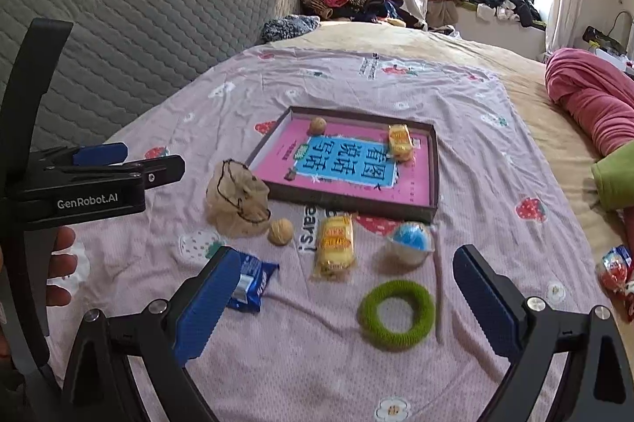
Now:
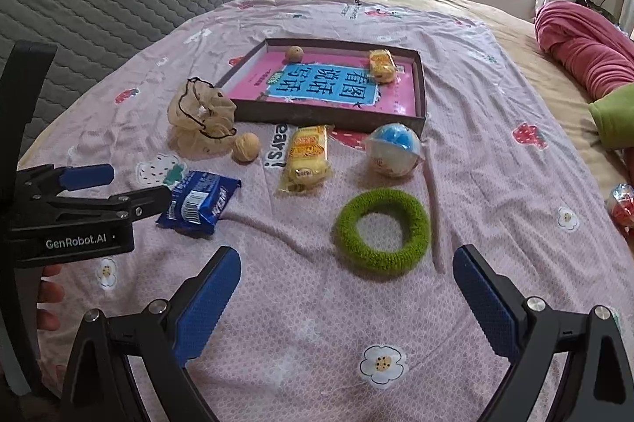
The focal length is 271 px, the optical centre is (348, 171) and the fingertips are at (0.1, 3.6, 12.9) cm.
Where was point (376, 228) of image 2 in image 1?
[392, 310]
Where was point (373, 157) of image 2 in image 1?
[392, 253]
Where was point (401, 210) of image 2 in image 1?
[413, 297]
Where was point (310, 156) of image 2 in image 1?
[339, 249]
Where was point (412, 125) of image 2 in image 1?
[426, 213]
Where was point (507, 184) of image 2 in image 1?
[505, 264]
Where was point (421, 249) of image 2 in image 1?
[426, 330]
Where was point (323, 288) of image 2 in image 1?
[350, 357]
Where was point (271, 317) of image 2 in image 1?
[312, 379]
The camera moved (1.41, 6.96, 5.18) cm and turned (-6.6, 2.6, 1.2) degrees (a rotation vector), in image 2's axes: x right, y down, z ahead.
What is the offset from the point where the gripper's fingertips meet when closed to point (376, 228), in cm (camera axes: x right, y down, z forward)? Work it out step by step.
Match in image 1: (392, 310)
Lens distortion: too large to triangulate
Depth by eye ≈ 22.9 cm
Right of the camera = (x - centre x) · depth / focal length = (376 - 348) · 22.9 / 271 = 2.4 cm
Down from the camera = (y - centre y) · depth / focal length = (228 - 171) · 22.9 / 271 = 4.8 cm
Offset = (right, down, depth) - fingertips = (2.4, 4.8, 22.9) - (0.1, 3.6, 12.9) = (2.3, 1.2, 10.0) cm
Between the fingers? no
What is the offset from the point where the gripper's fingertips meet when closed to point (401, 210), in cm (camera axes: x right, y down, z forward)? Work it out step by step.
Match in image 1: (413, 297)
Lens distortion: too large to triangulate
Depth by eye ≈ 23.2 cm
Right of the camera = (x - centre x) · depth / focal length = (401 - 348) · 23.2 / 271 = 4.5 cm
Down from the camera = (y - centre y) · depth / focal length = (210 - 171) · 23.2 / 271 = 3.3 cm
Offset = (right, down, depth) - fingertips = (4.5, 3.3, 23.2) - (0.1, 3.6, 12.9) = (4.4, -0.3, 10.3) cm
Between the fingers? no
